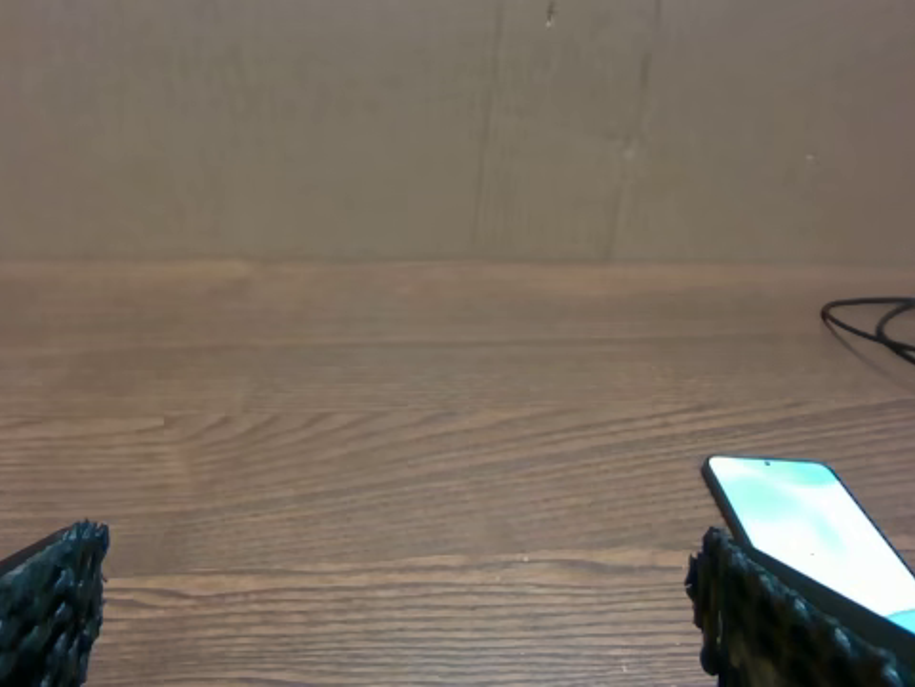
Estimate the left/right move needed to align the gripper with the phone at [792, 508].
I'd say 20.8 cm to the right.

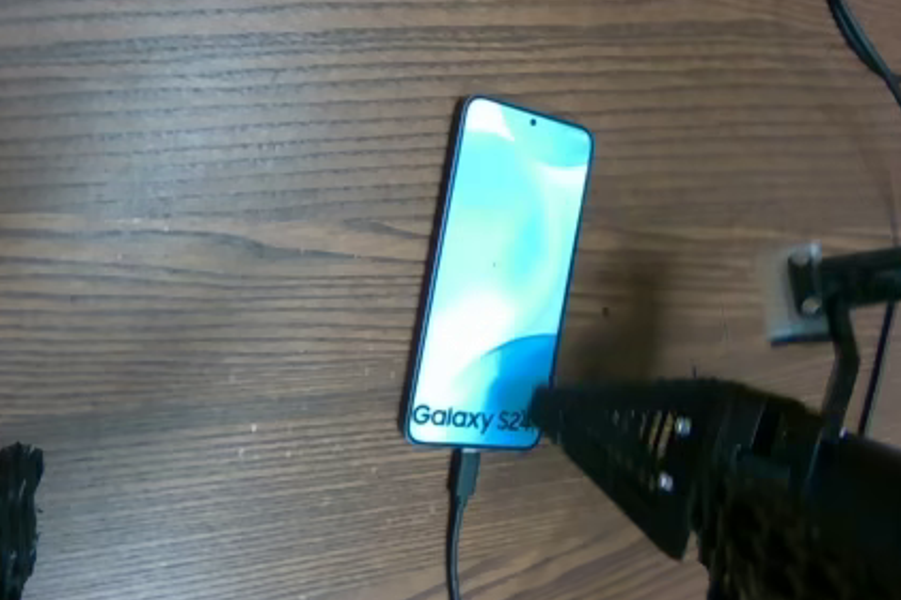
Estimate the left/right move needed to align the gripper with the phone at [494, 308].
I'd say 5.3 cm to the right.

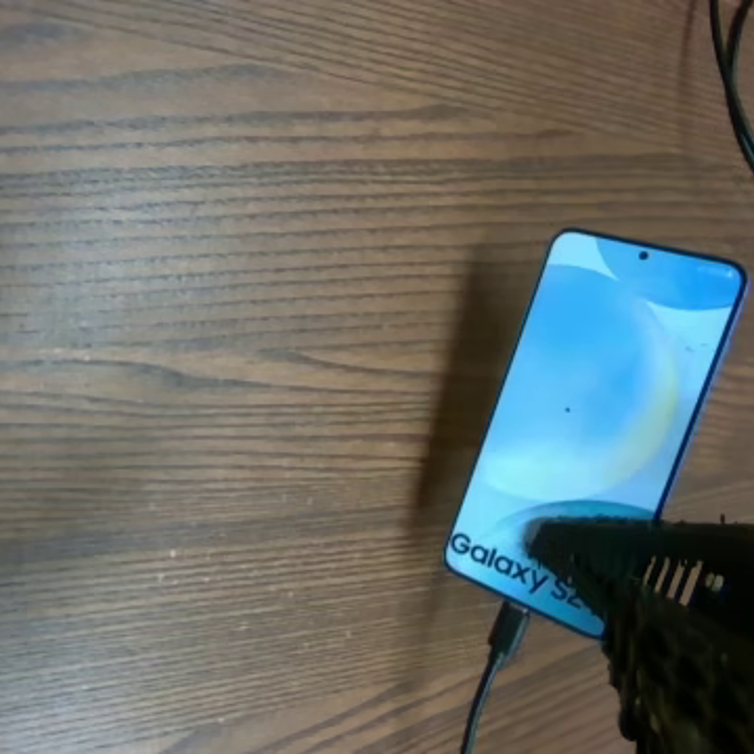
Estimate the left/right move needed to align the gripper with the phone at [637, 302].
I'd say 13.8 cm to the right.

